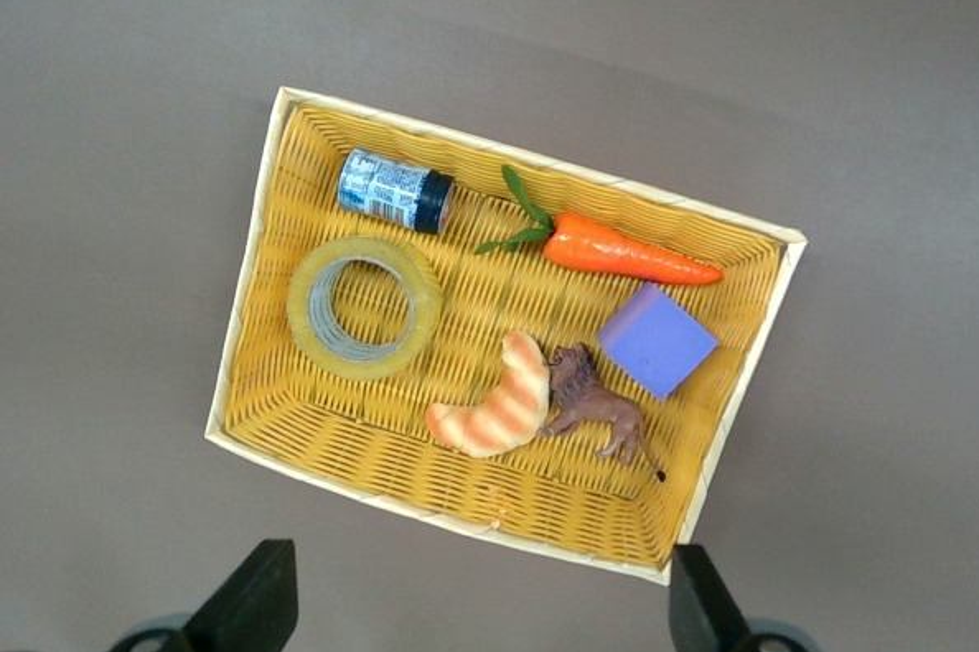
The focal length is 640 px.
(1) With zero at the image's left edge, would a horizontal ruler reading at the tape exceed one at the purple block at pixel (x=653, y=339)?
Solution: no
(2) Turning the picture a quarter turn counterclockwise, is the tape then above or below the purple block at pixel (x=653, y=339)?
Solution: below
